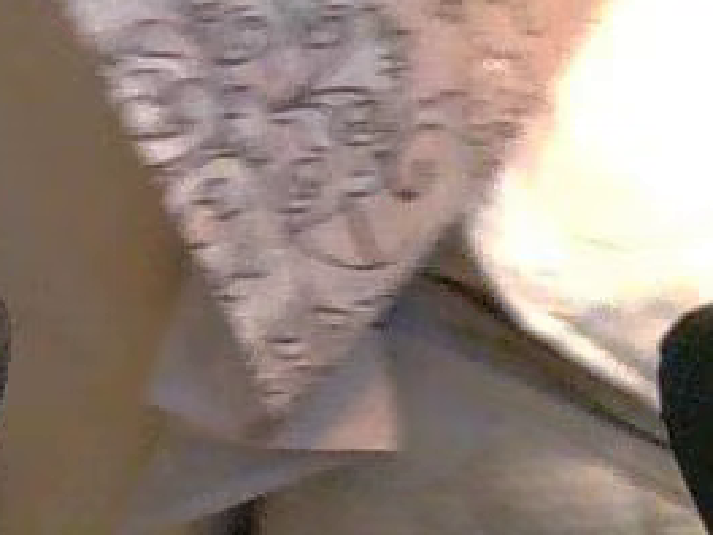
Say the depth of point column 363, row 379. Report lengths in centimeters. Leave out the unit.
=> 42.3
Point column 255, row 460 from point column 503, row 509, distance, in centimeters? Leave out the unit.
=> 10.6
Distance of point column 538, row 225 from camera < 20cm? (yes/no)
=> no
